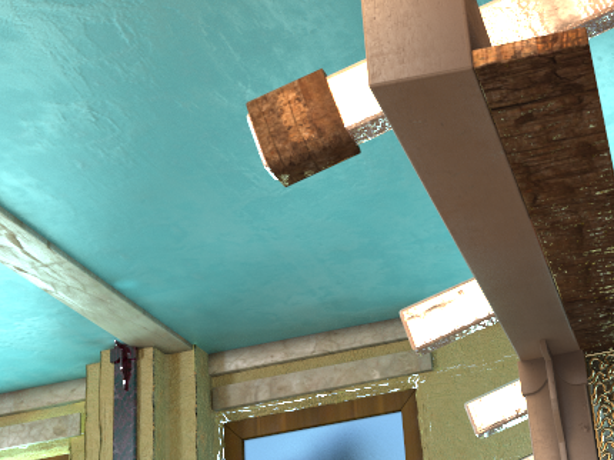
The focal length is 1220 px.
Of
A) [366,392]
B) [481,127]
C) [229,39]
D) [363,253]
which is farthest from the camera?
[366,392]

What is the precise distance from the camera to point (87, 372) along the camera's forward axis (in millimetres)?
9604

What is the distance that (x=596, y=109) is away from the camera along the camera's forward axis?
83.1 inches

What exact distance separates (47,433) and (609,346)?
7.10 meters

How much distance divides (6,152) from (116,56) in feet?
3.51

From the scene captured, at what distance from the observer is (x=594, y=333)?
3274mm

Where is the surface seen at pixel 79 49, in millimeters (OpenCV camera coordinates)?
(-997, -812, 5672)

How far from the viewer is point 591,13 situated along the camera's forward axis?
236 cm

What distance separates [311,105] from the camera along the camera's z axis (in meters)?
2.46

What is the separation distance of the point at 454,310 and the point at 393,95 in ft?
5.50

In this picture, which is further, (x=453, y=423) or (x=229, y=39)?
(x=453, y=423)

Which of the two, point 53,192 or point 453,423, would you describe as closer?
point 53,192

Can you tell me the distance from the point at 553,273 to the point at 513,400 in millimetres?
1827

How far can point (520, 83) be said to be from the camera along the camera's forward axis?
79.3 inches

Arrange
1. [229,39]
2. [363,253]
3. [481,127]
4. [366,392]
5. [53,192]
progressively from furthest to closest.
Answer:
[366,392]
[363,253]
[53,192]
[229,39]
[481,127]

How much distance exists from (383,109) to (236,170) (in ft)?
15.8

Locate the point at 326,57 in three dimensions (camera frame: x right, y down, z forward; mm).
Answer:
(99, -820, 5837)

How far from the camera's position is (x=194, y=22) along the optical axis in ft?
18.1

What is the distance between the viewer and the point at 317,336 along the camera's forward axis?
30.8 feet

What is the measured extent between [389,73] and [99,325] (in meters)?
6.98

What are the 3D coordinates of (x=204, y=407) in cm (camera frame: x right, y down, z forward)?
(-69, 132, 939)

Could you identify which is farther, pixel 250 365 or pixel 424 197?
pixel 250 365

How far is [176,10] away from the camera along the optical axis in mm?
5428
